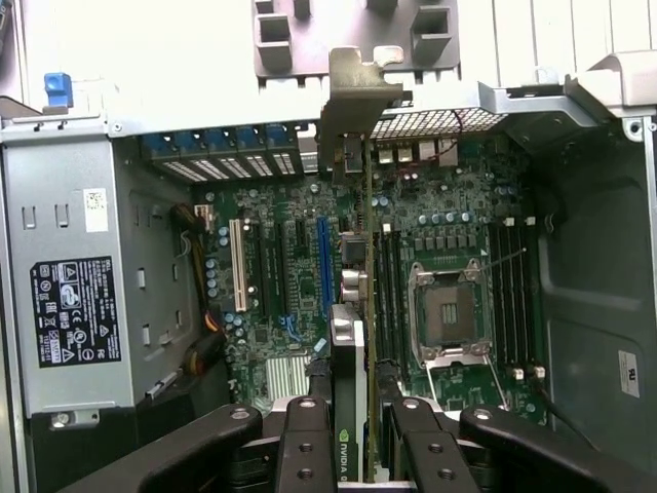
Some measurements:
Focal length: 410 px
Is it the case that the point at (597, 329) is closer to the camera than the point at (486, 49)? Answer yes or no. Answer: yes
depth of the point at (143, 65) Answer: 41.0 cm
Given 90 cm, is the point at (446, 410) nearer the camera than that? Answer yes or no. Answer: yes
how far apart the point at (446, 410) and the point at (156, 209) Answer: 32.1 cm
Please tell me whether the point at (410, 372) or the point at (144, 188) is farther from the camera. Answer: the point at (410, 372)
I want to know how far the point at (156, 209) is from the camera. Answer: 30.5 cm
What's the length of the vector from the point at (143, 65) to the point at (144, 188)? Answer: 20.0 cm
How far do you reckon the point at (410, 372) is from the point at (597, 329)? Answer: 16.4 cm
